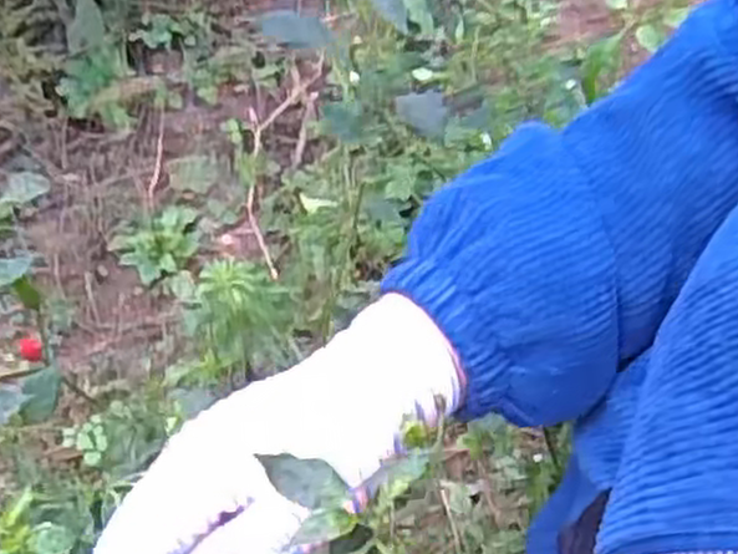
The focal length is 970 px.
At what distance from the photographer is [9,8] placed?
173.0 centimetres

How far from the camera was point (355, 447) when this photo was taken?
13.56 inches

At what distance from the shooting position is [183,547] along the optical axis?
0.322 metres

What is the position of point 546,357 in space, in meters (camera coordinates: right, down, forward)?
(0.066, 0.031, 0.359)

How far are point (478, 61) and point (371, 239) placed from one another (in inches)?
33.90

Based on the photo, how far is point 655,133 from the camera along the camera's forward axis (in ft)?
1.212

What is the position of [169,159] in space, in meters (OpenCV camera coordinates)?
(-0.332, -0.187, 1.676)

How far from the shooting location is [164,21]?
1.746m

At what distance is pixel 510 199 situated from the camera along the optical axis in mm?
367

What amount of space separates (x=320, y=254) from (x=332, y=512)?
1226 millimetres

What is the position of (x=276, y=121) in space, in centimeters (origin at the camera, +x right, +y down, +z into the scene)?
(-15.4, -25.1, 168.9)

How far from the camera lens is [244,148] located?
5.317 ft

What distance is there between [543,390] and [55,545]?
0.234 metres

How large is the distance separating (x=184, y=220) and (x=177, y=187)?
0.229 feet

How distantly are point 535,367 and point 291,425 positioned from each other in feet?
0.306

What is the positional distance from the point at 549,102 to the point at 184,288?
0.949 meters

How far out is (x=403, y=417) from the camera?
13.77 inches

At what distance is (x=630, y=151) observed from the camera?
1.220 ft
